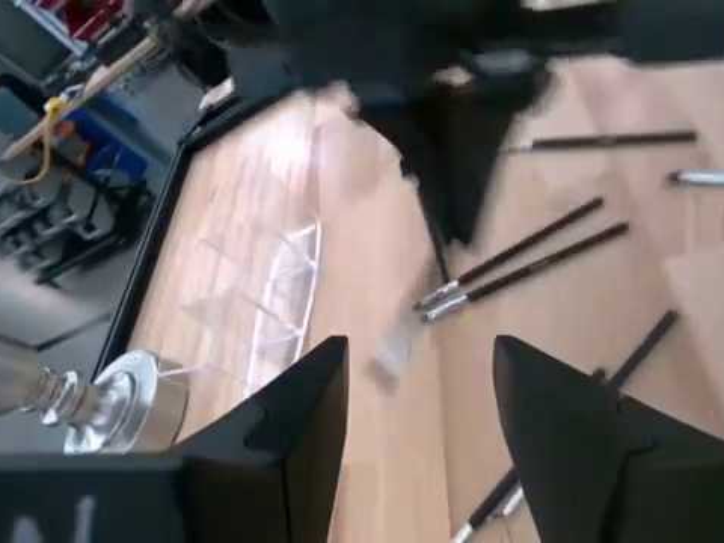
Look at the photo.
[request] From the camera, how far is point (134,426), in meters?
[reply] Roughly 0.414 meters.
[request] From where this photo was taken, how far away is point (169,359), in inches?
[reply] Roughly 19.5 inches.
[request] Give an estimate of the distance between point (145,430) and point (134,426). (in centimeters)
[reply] Roughly 0.9 centimeters.
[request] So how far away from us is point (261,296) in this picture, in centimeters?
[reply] Roughly 46.1 centimeters.
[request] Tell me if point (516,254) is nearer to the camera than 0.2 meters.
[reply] No.
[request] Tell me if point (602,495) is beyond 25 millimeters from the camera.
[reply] Yes.
